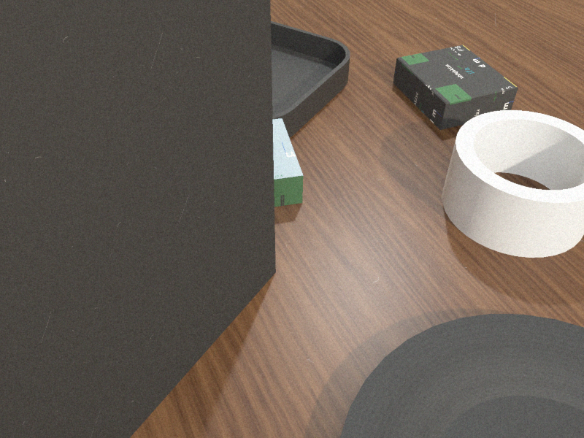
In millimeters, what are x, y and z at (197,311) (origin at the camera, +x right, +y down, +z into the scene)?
(-48, 47, 285)

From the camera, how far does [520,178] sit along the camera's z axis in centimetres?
42.2

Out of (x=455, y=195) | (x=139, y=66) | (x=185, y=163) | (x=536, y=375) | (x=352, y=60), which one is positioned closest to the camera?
(x=139, y=66)

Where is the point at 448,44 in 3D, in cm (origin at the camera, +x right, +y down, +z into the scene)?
(16.1, -17.9, 57.7)

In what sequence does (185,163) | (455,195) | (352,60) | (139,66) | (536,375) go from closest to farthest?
(139,66), (185,163), (536,375), (455,195), (352,60)

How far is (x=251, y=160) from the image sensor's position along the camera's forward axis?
0.273 meters

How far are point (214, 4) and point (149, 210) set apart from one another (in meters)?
0.081

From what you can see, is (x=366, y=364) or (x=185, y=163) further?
(x=366, y=364)

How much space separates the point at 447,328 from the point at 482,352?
0.021 meters

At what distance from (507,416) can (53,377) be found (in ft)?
0.701

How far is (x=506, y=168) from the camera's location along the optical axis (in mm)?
425

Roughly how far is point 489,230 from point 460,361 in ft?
0.335

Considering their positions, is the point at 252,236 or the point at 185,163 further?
the point at 252,236

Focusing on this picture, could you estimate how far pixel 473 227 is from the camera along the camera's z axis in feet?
1.214

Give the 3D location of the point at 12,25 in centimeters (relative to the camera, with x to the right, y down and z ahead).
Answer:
(-7.1, -4.9, 14.2)

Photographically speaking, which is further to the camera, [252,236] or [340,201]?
[340,201]

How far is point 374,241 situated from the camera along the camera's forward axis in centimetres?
37.4

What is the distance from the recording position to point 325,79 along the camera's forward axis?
1.562ft

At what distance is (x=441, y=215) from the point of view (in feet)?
1.288

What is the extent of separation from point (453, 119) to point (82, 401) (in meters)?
0.356

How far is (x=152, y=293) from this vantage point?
9.60 inches

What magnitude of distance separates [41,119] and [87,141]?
19mm

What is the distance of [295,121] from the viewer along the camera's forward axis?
454 millimetres
